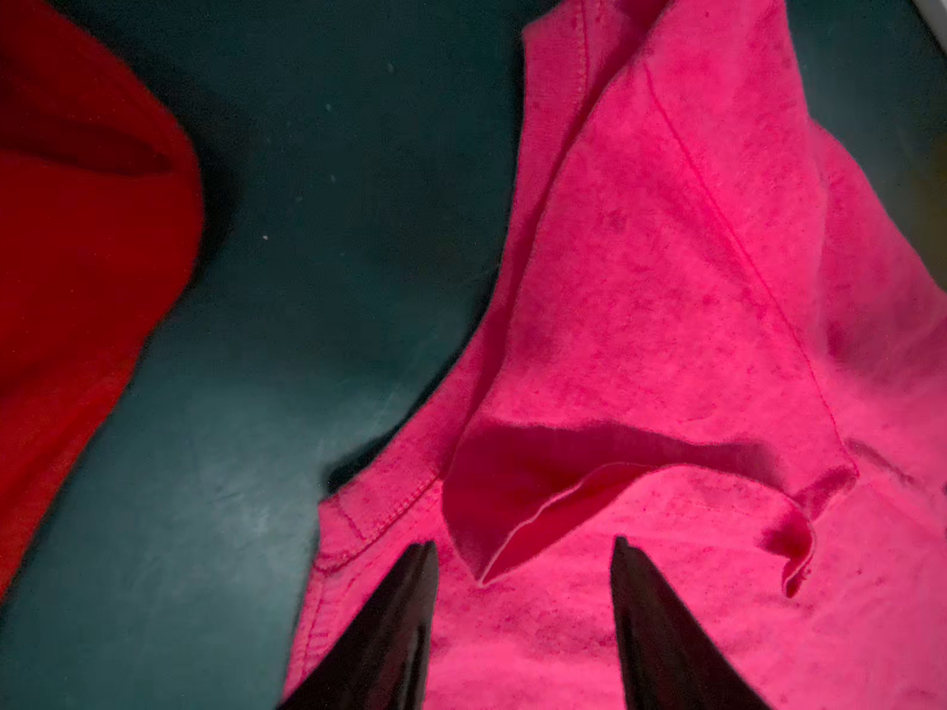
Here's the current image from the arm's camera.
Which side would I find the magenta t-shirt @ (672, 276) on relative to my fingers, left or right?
right
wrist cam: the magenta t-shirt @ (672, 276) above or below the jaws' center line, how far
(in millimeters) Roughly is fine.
42 millimetres up
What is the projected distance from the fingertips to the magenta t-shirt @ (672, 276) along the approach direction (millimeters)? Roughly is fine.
approximately 85 millimetres
